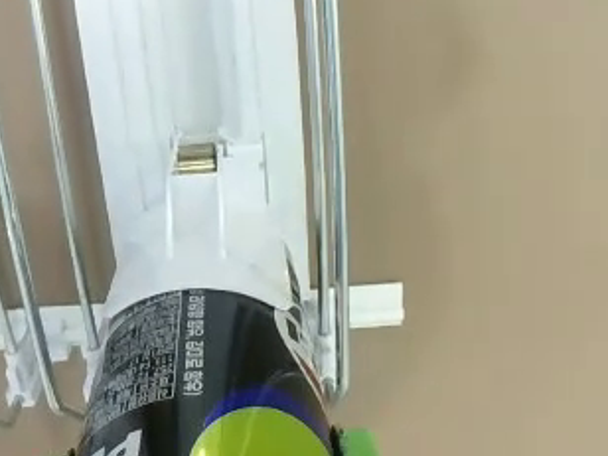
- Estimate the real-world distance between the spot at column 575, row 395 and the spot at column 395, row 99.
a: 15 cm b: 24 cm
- a
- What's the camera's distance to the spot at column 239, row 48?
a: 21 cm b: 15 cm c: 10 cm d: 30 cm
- a
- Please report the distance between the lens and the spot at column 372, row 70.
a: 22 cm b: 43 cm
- a
